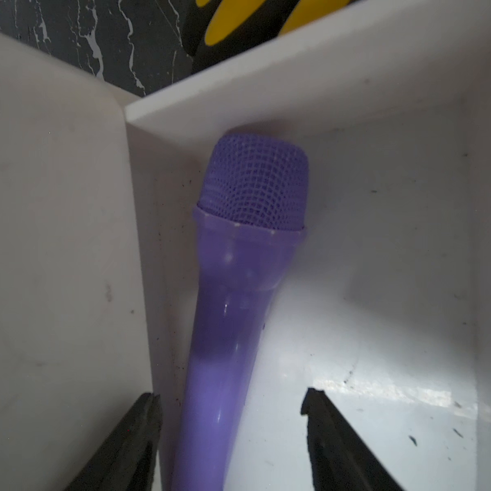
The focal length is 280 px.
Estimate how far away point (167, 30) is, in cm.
17.8
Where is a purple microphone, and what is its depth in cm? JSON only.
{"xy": [248, 213], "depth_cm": 10.3}
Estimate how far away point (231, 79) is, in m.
0.08
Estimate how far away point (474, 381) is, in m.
0.12
